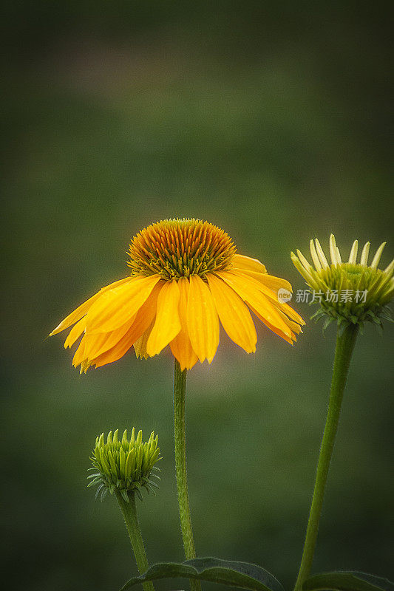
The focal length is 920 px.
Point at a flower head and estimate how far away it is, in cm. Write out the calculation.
Position in the image: (179, 298)
Edges: (51, 334), (286, 281)
Size in pixels = √((286 - 51)² + (334 - 281)²) = 241 px
Actual size ≈ 8.1 cm
Distance from the camera = focal length · actual size / size in pixels = 920 · 8.1 / 241 = 30.9 cm
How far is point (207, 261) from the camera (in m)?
0.327
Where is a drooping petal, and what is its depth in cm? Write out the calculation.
Position in the image: (182, 335)
Edges: (182, 277), (184, 369)
Size in pixels = √((184 - 182)² + (369 - 277)²) = 92 px
Actual size ≈ 2.9 cm
Distance from the camera = focal length · actual size / size in pixels = 920 · 2.9 / 92 = 29.0 cm
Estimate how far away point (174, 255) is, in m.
0.321
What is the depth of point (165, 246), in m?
0.324
